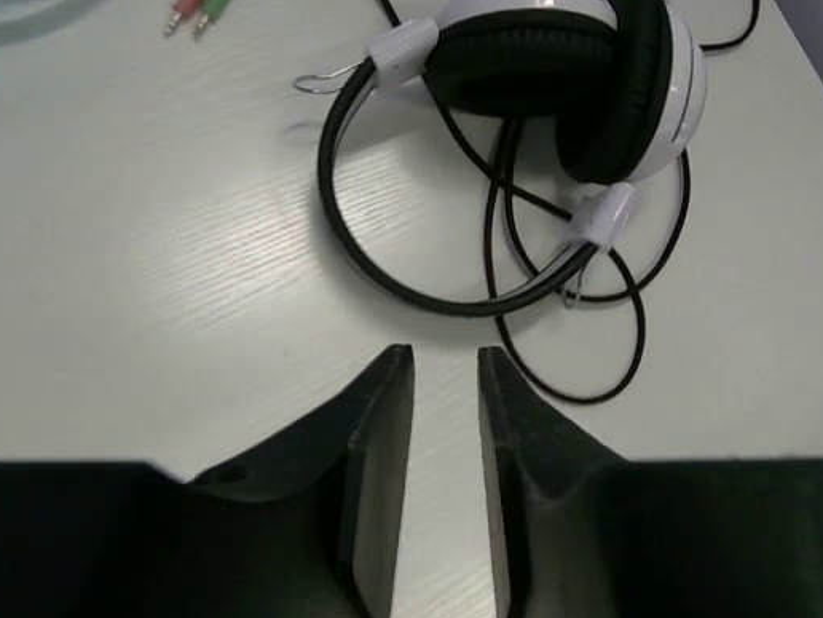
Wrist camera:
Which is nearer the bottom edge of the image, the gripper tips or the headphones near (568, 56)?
the gripper tips
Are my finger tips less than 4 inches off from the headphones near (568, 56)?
no
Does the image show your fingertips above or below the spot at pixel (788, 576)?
above
